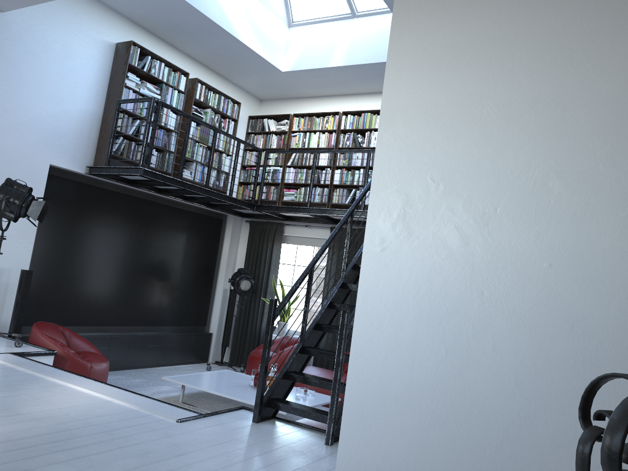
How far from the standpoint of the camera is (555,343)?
244 cm

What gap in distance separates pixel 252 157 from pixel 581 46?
6.88m

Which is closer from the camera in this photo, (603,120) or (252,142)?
(603,120)

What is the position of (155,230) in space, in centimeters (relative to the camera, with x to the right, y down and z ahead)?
(-226, 25, 776)

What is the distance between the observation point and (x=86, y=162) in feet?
21.7

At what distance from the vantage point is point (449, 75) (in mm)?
2919

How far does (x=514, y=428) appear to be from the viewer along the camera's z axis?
2.46 metres

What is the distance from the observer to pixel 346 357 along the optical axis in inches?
155

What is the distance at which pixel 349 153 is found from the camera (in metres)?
8.17

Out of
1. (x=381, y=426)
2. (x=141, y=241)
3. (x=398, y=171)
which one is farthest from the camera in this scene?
(x=141, y=241)

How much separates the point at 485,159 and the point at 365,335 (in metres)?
1.10

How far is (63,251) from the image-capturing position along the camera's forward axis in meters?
6.53

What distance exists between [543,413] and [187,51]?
271 inches

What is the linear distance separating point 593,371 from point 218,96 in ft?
22.6

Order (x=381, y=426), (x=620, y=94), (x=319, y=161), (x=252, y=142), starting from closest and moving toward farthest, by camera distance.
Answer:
(x=620, y=94) → (x=381, y=426) → (x=319, y=161) → (x=252, y=142)

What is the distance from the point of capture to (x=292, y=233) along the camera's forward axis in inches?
344

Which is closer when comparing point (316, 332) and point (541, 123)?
point (541, 123)

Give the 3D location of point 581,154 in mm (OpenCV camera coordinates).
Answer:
(1242, -276, 2521)

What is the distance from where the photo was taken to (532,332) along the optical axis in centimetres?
249

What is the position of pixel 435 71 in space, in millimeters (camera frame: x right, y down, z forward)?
(664, -775, 2962)

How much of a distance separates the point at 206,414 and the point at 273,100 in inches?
262

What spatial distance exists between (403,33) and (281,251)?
618 cm

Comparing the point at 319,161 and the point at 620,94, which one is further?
the point at 319,161
